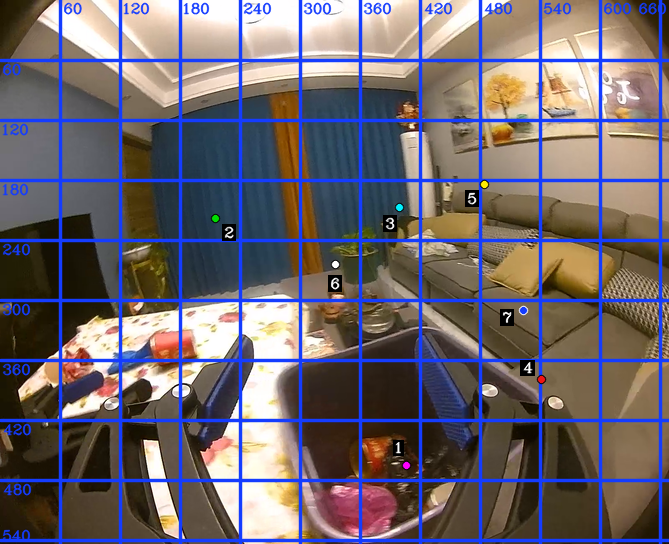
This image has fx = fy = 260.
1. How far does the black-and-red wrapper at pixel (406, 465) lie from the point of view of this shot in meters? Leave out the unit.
0.30
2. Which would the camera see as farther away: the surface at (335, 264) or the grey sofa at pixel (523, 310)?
surface at (335, 264)
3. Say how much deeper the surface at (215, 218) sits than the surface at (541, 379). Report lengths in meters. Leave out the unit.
2.33
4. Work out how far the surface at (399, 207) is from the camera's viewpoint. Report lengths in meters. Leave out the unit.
3.29
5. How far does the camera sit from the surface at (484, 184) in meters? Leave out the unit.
2.28
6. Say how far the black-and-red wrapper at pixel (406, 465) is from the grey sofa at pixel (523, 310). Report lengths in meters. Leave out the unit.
1.14
